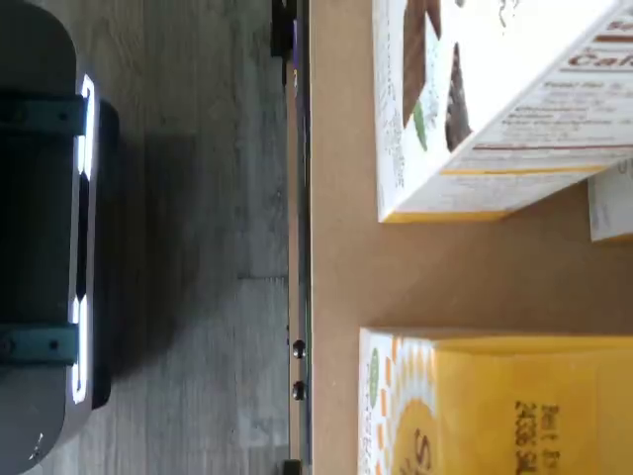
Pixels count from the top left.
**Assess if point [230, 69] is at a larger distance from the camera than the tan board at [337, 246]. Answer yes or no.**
yes

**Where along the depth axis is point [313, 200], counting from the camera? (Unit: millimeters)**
257 mm

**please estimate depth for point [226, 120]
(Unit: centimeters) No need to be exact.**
100 cm

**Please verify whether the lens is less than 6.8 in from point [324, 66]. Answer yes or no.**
no

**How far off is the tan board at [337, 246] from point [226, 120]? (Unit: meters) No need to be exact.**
0.79 m

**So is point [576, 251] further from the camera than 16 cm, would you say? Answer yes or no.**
yes

